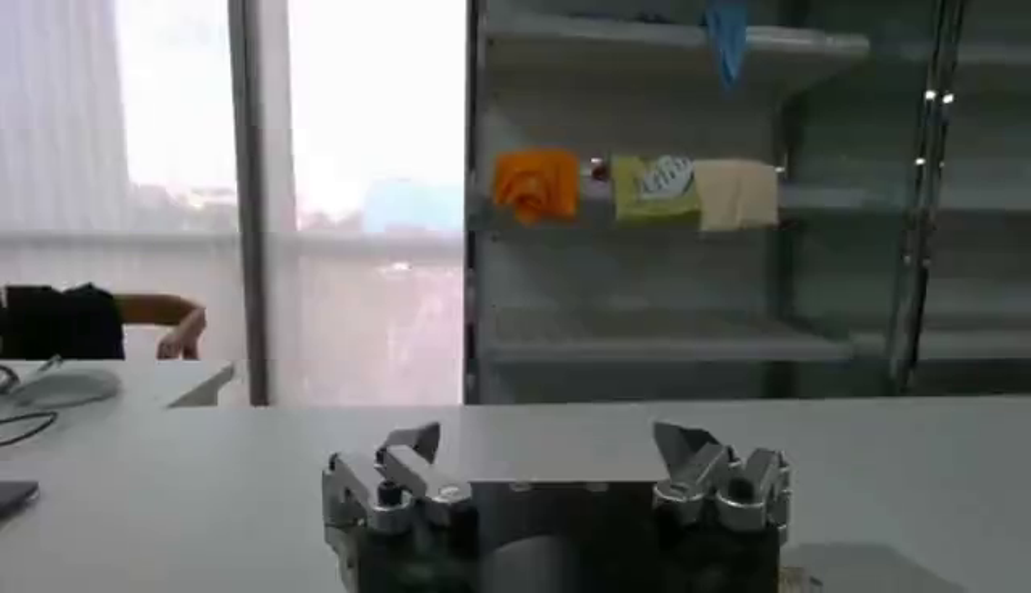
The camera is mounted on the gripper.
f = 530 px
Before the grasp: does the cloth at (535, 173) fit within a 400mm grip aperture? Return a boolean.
true

